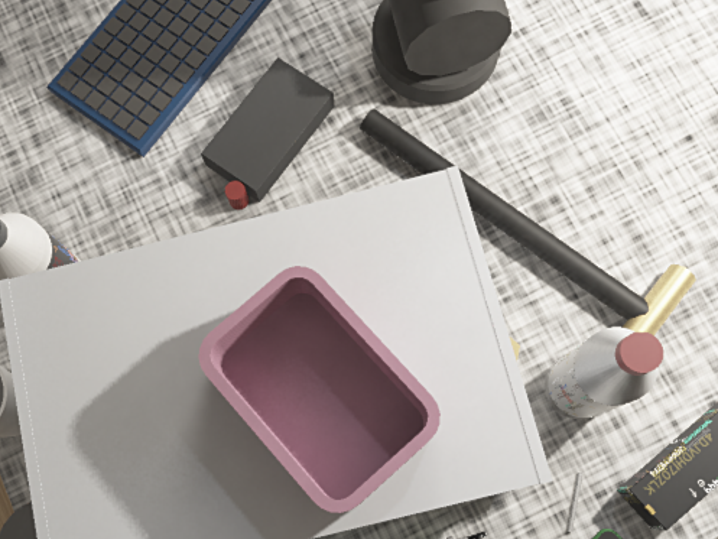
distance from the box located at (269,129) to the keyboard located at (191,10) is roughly 167 millimeters
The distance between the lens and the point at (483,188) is 786 millimeters.
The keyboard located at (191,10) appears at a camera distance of 852 millimeters.
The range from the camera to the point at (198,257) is 560 millimeters.
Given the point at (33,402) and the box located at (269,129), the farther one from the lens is the box located at (269,129).
